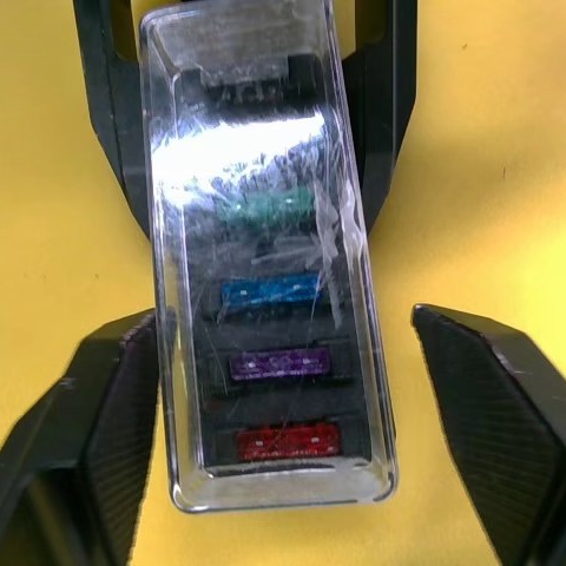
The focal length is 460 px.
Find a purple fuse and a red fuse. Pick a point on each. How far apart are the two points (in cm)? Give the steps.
Purple fuse: pixel (301, 360), depth ≈ 8.5 cm
Red fuse: pixel (309, 441), depth ≈ 8.4 cm
Gap in the image plane ≈ 1.5 cm
Depth gap = 8.5 − 8.4 = 0.1 cm
Distance = √(gap in the image plane² + depth gap²) = √(1.5² + 0.1²) = 1.5 cm
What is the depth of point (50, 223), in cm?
12.6
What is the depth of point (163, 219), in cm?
9.5
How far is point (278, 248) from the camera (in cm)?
9.1
